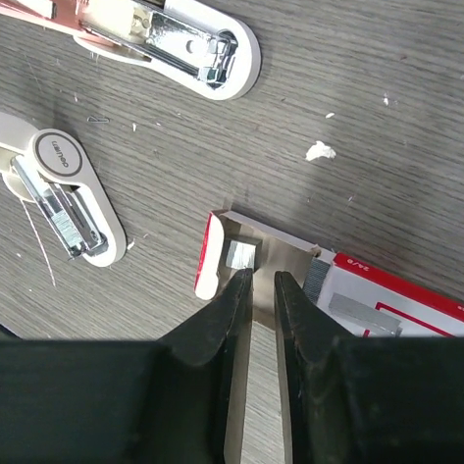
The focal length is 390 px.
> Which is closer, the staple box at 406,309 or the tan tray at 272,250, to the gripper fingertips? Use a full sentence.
Looking at the staple box at 406,309 and the tan tray at 272,250, the one closer to the robot's fingers is the tan tray.
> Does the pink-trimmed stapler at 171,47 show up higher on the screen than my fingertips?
Yes.
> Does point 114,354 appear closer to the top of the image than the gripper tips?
No.
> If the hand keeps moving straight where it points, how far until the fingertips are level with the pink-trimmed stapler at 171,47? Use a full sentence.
Only counting the approach direction, the pink-trimmed stapler at 171,47 is forward of the fingertip plane by 2 in.
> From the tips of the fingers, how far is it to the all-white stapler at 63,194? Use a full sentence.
The all-white stapler at 63,194 sits 4 in from the gripper's fingertips.
